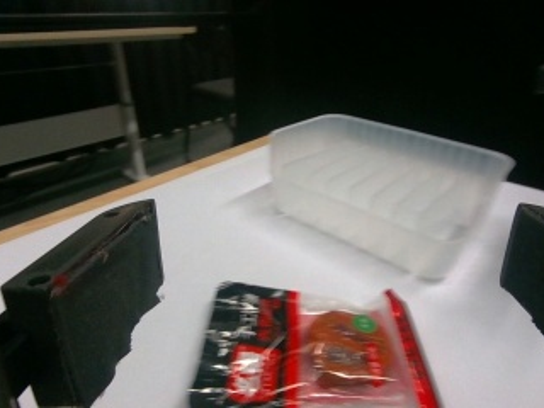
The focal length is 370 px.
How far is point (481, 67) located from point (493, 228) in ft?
1.192

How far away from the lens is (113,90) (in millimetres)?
1927

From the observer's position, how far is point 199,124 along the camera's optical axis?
2752 millimetres

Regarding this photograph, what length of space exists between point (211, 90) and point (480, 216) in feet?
5.479

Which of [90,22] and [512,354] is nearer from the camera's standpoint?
[512,354]

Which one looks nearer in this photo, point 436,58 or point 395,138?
point 395,138

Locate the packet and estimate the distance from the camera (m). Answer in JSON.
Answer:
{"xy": [311, 352], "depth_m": 0.246}

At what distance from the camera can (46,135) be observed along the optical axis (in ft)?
5.436

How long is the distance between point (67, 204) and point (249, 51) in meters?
1.084

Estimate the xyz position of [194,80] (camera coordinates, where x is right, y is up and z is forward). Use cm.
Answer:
(-52.7, 84.9, 258.1)

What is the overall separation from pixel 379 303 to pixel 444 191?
0.477 ft

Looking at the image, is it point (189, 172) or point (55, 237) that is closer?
point (55, 237)

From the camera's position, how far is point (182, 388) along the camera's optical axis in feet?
0.810

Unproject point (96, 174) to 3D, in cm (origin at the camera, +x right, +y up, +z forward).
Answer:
(-93.8, 15.9, 204.2)

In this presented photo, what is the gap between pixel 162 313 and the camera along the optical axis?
306mm

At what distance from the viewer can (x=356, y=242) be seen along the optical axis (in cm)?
37.2

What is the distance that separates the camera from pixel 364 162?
429 millimetres

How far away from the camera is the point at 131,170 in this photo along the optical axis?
6.589 ft
